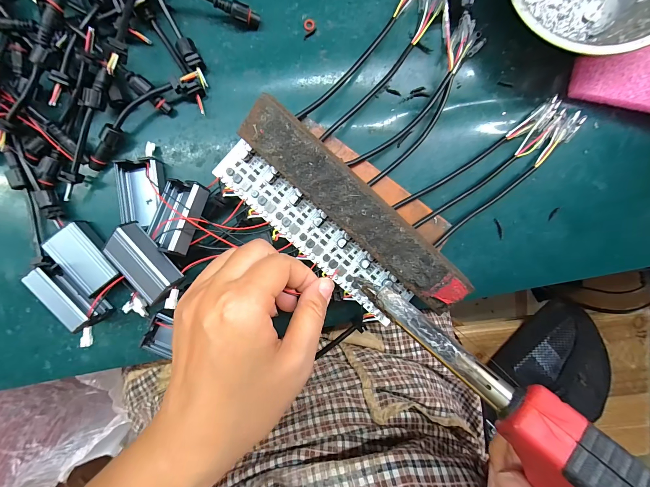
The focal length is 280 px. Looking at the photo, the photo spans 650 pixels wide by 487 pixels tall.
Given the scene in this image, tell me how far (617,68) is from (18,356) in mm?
527

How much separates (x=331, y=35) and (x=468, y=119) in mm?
130

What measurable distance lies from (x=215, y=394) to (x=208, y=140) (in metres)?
0.18

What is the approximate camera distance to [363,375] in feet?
0.87

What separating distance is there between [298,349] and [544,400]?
119mm

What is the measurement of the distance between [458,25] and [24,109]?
0.32 m

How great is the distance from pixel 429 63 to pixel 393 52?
0.03 m

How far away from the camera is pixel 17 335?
0.733 ft

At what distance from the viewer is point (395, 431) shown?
0.24m

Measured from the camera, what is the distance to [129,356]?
0.23 m

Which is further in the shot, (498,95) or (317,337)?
(498,95)

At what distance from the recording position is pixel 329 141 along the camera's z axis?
0.21 m

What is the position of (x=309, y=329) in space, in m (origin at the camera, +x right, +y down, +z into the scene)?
(-0.009, 0.050, 0.165)

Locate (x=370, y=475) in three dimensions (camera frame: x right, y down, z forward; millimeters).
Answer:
(31, 158, 194)

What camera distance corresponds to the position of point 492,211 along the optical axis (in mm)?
242

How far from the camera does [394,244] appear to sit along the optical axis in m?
0.20

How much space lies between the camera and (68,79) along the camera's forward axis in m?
0.20

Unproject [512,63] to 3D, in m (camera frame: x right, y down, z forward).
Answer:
(0.155, -0.149, 0.236)

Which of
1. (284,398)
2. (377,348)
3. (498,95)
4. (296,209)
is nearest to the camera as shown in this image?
(284,398)

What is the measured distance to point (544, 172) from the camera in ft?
0.80

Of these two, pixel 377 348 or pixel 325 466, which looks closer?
pixel 325 466

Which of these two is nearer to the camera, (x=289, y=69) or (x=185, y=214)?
(x=185, y=214)

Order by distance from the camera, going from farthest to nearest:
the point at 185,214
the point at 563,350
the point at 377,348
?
the point at 563,350 → the point at 377,348 → the point at 185,214
